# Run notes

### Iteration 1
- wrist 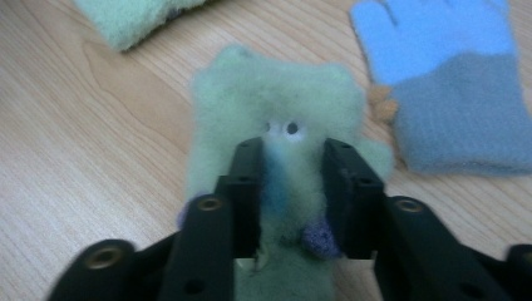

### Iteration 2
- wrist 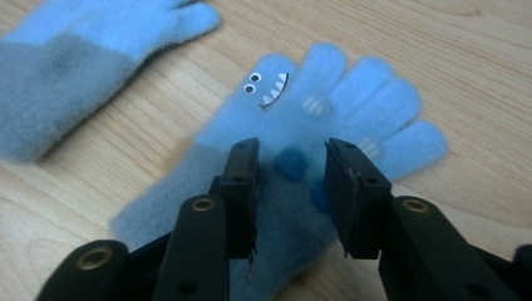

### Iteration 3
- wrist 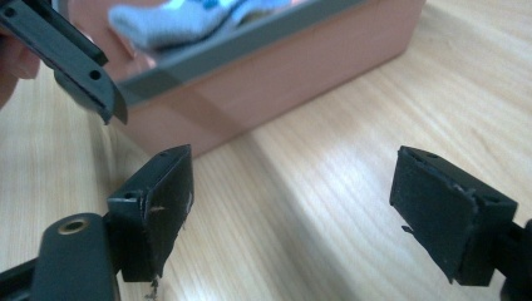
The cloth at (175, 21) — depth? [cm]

About 18.8 centimetres.

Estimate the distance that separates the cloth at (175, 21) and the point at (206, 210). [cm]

About 13.2 centimetres.

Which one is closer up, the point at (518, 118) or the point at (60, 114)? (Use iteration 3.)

The point at (518, 118).

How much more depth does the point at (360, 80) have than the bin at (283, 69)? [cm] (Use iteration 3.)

About 4.9 centimetres.

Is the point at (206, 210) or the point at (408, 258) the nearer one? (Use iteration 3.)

The point at (408, 258).

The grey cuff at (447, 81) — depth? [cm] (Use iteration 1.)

About 12.6 centimetres.

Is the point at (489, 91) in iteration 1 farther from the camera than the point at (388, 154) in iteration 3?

Nope.

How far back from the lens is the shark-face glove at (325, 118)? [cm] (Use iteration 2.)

About 12.6 centimetres.

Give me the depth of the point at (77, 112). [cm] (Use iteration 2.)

About 11.6 centimetres.

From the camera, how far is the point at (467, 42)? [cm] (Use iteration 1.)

About 13.7 centimetres.

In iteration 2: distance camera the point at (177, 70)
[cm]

About 13.6 centimetres.

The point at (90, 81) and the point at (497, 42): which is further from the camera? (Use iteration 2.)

The point at (497, 42).

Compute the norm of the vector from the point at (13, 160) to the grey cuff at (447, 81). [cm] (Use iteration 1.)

About 19.9 centimetres.

